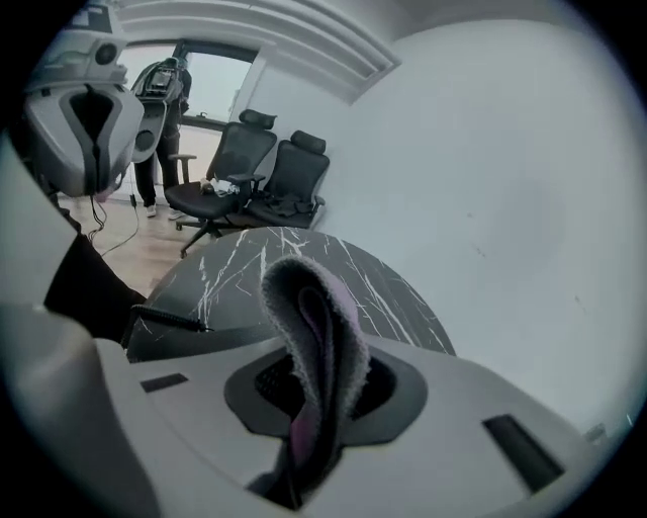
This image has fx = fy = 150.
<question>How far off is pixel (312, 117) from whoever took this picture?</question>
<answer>116.9 cm.</answer>
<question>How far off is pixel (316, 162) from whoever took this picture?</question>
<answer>130.8 cm.</answer>
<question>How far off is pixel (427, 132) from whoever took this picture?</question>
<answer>57.8 cm.</answer>
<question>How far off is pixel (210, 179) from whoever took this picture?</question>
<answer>103.3 cm.</answer>
